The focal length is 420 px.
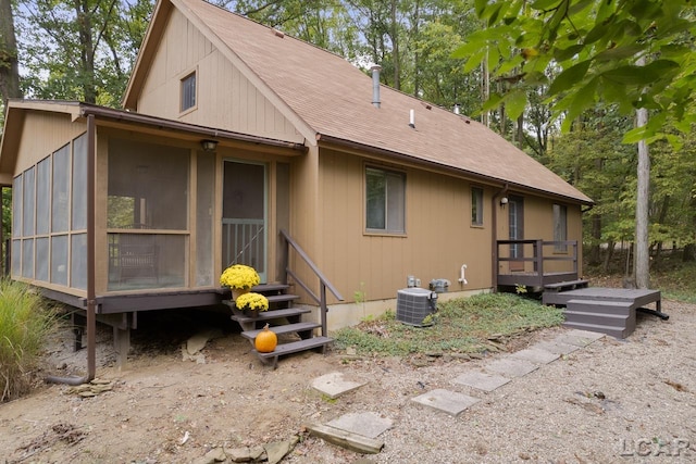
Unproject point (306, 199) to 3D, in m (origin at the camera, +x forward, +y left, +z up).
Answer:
(6.46, 0.64, 0.50)

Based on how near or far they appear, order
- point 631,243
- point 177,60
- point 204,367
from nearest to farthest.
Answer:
1. point 204,367
2. point 177,60
3. point 631,243

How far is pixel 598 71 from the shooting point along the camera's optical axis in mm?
1429

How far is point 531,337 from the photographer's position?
6.60m

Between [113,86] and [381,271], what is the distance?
1297 cm

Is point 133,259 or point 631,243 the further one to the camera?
point 631,243

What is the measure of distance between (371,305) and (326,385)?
284 centimetres

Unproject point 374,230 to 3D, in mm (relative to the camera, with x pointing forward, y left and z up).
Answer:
(7242, -455, 19)

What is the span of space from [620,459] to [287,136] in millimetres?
5674

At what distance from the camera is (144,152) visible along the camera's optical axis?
17.7ft

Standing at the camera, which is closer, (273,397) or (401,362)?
(273,397)

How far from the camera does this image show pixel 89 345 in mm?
4645

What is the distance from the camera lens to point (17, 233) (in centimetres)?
843

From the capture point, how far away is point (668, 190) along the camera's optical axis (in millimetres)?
12773

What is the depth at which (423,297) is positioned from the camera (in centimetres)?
676

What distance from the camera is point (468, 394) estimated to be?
13.6 feet

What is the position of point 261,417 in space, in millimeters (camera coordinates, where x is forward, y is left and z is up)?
(3717, 758, -1630)

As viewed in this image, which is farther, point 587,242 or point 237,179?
point 587,242

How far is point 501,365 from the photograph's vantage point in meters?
5.16

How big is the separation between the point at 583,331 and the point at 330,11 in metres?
22.0

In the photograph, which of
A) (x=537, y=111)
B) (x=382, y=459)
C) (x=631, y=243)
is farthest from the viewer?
(x=537, y=111)

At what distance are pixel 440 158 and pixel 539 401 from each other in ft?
18.2

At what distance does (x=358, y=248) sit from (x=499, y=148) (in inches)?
347
